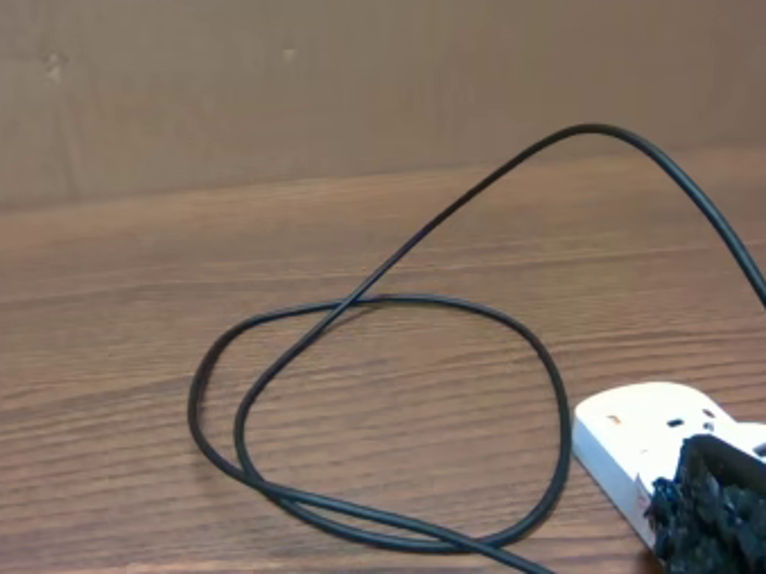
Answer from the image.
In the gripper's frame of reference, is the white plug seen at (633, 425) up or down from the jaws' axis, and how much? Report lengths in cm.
down by 14.9cm
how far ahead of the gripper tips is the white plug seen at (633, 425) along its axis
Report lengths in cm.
approx. 17.6cm
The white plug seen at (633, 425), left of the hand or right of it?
right
